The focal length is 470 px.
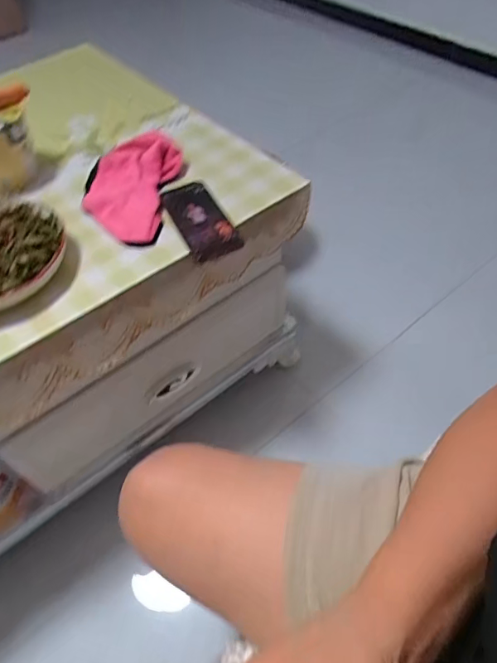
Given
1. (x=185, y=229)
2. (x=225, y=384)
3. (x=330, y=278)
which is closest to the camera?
(x=185, y=229)

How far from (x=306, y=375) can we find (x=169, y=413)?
1.238 ft

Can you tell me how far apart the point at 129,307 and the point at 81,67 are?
0.617m

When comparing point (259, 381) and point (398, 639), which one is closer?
point (398, 639)

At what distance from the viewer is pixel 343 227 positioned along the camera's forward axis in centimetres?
127.1

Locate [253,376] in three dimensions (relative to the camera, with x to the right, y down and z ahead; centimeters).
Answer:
(1.2, 10.2, 106.6)

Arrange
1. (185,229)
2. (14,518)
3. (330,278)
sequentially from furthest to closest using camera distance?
(330,278) → (14,518) → (185,229)

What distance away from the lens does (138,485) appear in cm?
48.8

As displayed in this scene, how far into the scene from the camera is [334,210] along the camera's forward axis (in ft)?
3.927

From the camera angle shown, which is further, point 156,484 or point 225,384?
point 225,384

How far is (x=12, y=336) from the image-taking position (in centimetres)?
60.3

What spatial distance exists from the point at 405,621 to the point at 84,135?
0.881m

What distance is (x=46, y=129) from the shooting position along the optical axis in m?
1.066

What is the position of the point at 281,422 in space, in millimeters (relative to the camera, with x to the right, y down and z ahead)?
(74, 206, 1067)

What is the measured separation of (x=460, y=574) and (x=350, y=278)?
119.4cm

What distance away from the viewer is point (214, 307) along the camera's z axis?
816mm

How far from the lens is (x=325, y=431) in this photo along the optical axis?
1089 mm

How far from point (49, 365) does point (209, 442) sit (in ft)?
1.594

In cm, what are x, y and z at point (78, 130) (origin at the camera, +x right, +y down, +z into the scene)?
(-31.1, -36.7, 86.1)

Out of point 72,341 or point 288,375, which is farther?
point 288,375

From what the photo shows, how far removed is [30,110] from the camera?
105.8 cm

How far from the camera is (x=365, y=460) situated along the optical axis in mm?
1089

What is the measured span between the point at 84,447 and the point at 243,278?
40.8cm
